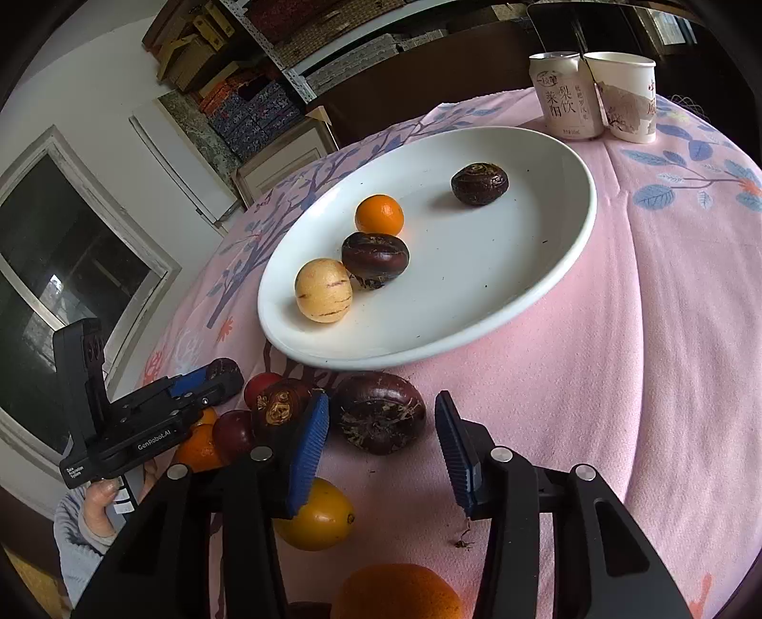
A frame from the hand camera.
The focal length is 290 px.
the pale yellow fruit at column 324, row 289_width (cm): 3.5
distance camera to the dark chestnut at column 374, row 258 (cm): 16.6
the dark chestnut at column 374, row 258 to the plate at column 480, row 265 straight line (cm): 6.2
width of the dark chestnut at column 374, row 258 (cm): 3.6
the orange at column 379, row 214 to the pale yellow fruit at column 324, row 289 straight line (cm): 7.6
